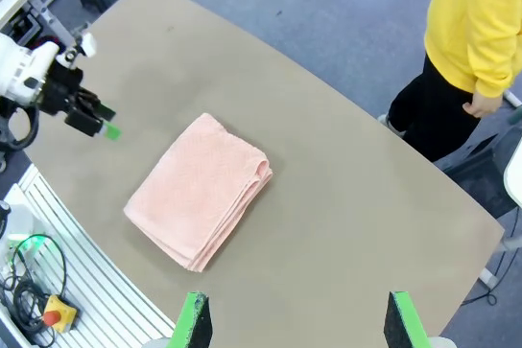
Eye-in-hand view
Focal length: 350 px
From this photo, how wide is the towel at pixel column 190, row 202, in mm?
I'd estimate 199 millimetres.
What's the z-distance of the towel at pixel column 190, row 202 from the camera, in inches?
25.1 inches or so.
